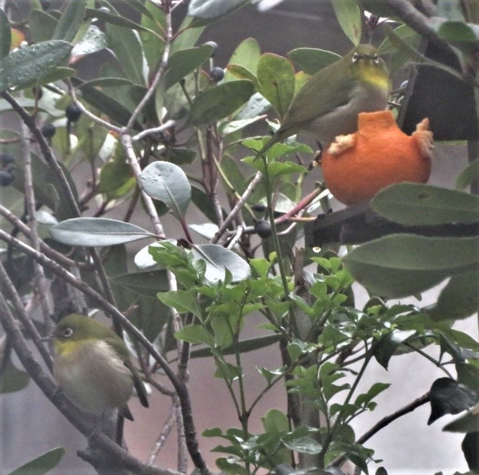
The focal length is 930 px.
Please tell me the depth of the green leaf near (x=96, y=232) as seen from the camera. Use millimeters. Leave out the unit. 573
depth from camera for the orange peel
Use millimeters. Leave out the unit. 560
Estimate the camera's range to the thin twig near (x=237, y=207). Use millimeters. Leave out the unit. 628
Order the green and yellow bird near (x=337, y=97) and the spot at pixel (x=434, y=193) by distance to the camera: which is closest? spot at pixel (x=434, y=193)
How far from the camera would you say the spot at pixel (x=411, y=262) is in millimeters? Leave out the unit. 429
Is the spot at pixel (x=361, y=181) nearer to the camera than the spot at pixel (x=118, y=349), or the other way round? spot at pixel (x=361, y=181)
Roughly how far is the green and yellow bird near (x=337, y=97) from the orange peel near (x=376, y=157) in the actual scene in millimeters? Leave out the unit. 66
